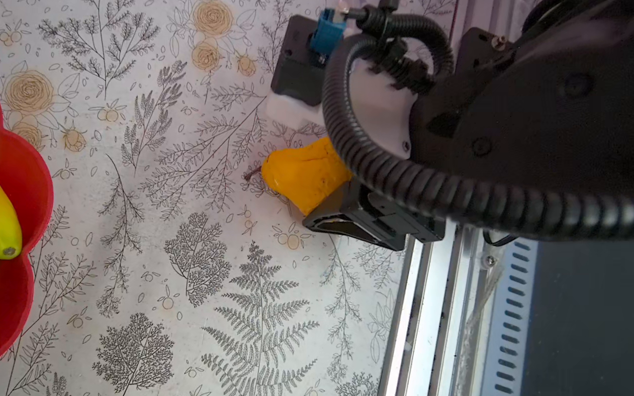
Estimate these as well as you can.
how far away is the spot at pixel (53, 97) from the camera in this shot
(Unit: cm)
It's 26.5cm away.

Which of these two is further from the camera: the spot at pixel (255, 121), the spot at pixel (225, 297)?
The spot at pixel (255, 121) is farther.

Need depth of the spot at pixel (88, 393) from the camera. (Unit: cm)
The depth is 21.3cm.

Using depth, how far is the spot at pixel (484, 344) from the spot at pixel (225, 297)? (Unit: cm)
Roughly 24.6cm in a straight line.

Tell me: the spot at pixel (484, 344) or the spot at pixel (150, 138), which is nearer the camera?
Closer: the spot at pixel (150, 138)

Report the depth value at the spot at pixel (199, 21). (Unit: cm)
Around 33.4cm.

